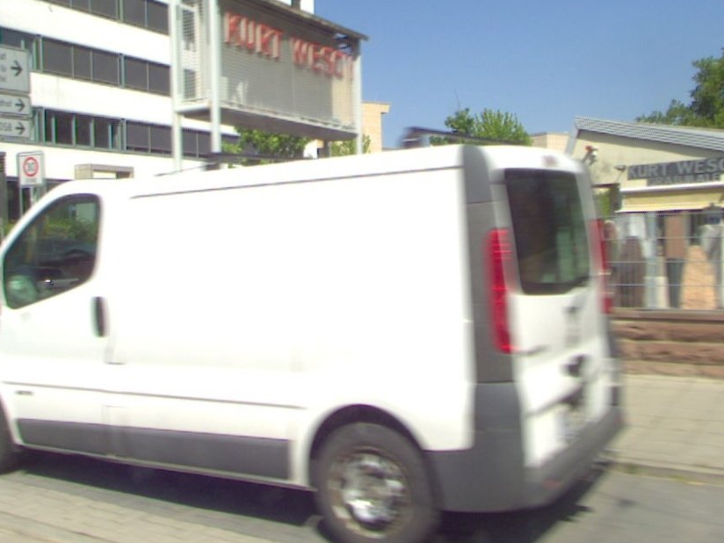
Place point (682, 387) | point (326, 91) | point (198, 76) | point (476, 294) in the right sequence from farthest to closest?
point (326, 91) → point (198, 76) → point (682, 387) → point (476, 294)

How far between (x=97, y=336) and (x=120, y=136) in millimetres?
39327

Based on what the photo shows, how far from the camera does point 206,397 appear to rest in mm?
4629

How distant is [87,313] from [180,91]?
664 centimetres

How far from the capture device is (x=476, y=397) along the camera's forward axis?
4813mm

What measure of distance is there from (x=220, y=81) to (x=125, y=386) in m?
8.19

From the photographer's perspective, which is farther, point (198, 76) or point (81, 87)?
point (81, 87)

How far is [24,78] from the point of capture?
37036 millimetres

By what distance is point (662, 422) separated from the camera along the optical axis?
21.1ft

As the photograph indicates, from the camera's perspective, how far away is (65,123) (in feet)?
143

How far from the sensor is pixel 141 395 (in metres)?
4.90

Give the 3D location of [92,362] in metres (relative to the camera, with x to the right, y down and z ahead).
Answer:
(-1.63, 0.53, 5.10)

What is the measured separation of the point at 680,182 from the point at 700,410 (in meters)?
16.9

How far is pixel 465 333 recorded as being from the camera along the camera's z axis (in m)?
4.70

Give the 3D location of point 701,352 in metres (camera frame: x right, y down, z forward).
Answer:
(2.87, 0.66, 7.62)

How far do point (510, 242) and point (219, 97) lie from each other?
789cm

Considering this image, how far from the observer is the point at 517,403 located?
5.41m

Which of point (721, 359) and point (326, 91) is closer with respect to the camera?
point (721, 359)

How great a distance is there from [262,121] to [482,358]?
30.5 ft

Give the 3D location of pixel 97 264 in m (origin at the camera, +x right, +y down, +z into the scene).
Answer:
(-1.59, -0.04, 5.06)

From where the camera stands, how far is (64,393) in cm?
521

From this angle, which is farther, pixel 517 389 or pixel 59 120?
pixel 59 120

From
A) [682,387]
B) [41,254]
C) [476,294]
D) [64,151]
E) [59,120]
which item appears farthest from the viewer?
[59,120]
